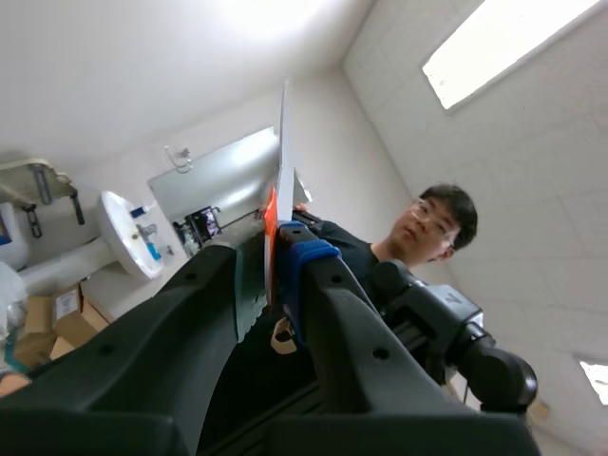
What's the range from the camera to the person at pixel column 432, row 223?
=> 1.0 meters
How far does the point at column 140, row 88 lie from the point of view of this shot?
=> 1.8 meters
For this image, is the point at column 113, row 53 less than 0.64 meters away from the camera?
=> no
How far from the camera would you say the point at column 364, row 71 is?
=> 2.4 meters
